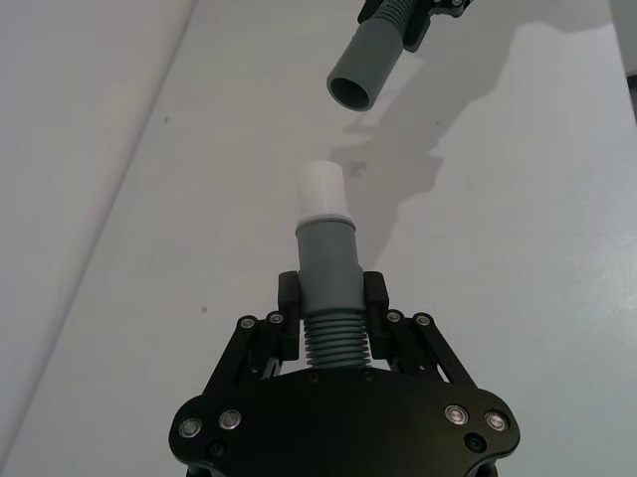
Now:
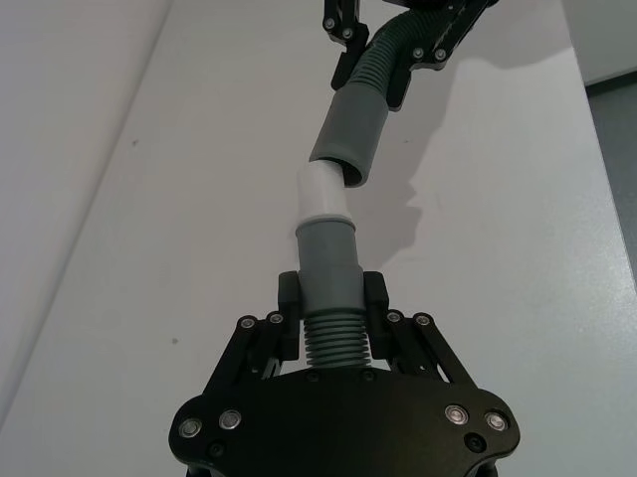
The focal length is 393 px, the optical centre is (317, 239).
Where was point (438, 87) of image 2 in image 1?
[473, 65]
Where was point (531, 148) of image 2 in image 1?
[568, 132]
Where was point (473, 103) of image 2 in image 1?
[509, 83]
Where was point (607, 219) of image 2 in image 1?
out of view
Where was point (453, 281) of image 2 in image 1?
[476, 262]
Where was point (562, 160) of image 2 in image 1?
[600, 145]
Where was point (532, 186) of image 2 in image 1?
[566, 170]
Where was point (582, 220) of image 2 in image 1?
[617, 207]
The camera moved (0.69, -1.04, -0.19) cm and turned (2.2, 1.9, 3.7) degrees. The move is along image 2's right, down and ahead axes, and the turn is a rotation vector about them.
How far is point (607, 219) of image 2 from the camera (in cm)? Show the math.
Match in image 1: out of view, so can't triangulate
Estimated depth ~ 25.5 cm
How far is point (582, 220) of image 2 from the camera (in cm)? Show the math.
Match in image 1: (617, 207)
Lens distortion: small
Without the rotation = (617, 207) rotated by (-2.2, -1.9, -3.7) degrees = (594, 204)
Disparity in y = 204 - 220 = -16 px
Pixels from centre = 204 - 239 = -35 px
Depth = (focal length * move down - pixels from centre * move ahead) / disparity = (393 * (-1.04) - (-35) * (-0.19)) / (-16) = (-408.72 - 6.65) / (-16) = -415.37 / (-16) = 26.0 cm
